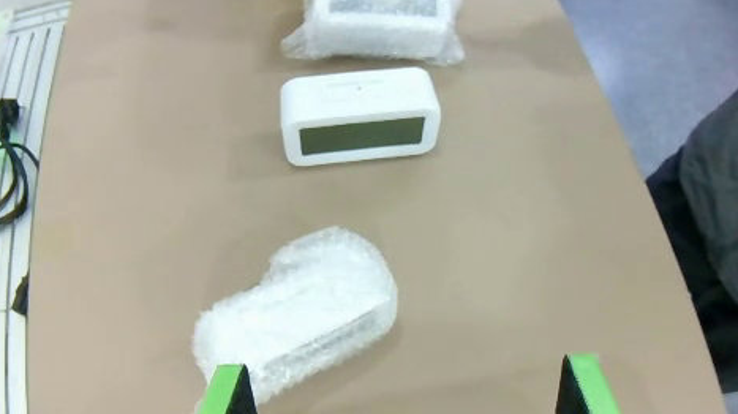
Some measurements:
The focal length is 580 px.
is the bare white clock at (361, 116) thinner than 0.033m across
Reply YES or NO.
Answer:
NO.
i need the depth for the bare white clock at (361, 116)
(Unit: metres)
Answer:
0.47m.
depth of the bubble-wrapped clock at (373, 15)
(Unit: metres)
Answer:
0.54m.
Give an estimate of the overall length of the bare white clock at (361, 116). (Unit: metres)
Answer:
0.13m.
